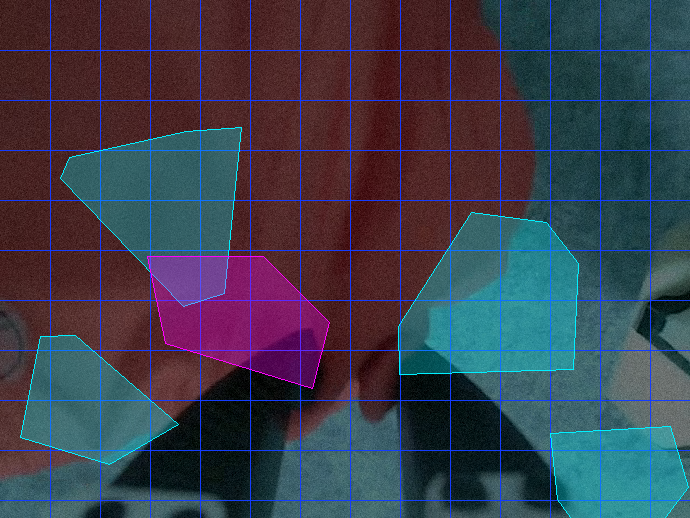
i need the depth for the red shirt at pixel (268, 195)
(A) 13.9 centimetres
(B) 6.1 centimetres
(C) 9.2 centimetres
A
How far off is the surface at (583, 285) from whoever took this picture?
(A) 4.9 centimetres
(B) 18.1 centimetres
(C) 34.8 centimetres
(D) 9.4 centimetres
B
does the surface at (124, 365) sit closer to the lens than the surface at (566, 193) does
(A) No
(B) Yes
B
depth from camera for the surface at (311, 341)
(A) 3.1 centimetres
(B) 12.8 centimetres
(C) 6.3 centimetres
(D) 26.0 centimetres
B
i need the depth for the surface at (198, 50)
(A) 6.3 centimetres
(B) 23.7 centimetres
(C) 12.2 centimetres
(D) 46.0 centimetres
C
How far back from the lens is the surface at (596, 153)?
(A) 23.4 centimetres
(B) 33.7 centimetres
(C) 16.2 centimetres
C
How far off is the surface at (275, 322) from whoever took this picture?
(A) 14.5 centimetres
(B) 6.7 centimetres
A
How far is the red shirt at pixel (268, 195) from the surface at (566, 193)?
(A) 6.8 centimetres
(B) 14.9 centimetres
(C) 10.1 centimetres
C
